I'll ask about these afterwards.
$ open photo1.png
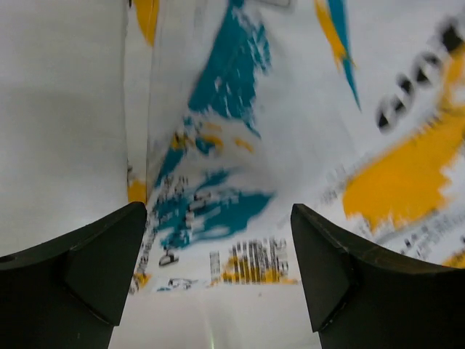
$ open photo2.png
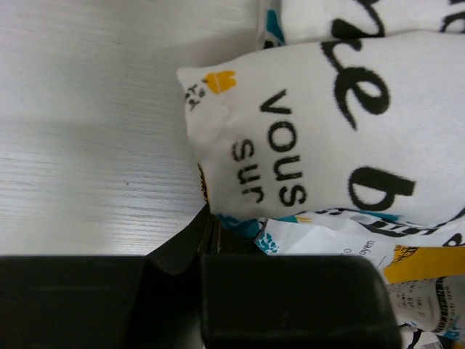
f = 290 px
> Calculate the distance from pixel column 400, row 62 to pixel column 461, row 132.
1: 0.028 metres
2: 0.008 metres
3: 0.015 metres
1: 0.028 metres
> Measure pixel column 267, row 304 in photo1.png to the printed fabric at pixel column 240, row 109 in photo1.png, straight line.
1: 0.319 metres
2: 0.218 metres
1: 0.319 metres
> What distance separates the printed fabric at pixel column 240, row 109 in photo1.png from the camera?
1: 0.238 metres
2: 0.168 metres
2: 0.168 metres
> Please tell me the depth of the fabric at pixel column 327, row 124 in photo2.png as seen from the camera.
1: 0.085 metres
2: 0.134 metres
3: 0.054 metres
1: 0.085 metres
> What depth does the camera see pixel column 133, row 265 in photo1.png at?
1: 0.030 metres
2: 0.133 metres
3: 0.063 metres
2: 0.133 metres
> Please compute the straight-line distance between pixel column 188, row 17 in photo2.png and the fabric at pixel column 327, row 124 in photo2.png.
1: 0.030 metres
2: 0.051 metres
2: 0.051 metres
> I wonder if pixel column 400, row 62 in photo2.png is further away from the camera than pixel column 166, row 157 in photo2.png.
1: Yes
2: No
2: No
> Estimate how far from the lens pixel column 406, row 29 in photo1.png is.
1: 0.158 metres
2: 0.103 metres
1: 0.158 metres
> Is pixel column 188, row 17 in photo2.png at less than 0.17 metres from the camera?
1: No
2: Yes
2: Yes
